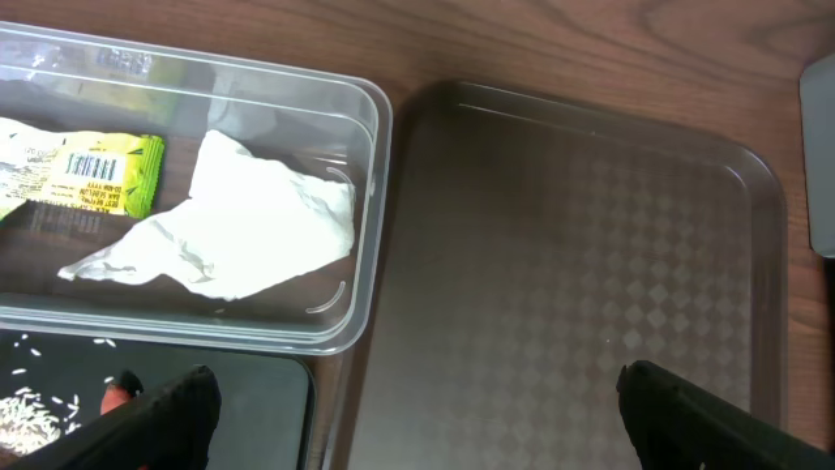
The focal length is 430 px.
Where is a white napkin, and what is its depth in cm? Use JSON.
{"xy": [258, 229], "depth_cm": 26.7}
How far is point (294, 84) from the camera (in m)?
0.210
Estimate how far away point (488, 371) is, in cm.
28.3
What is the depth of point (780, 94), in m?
0.354
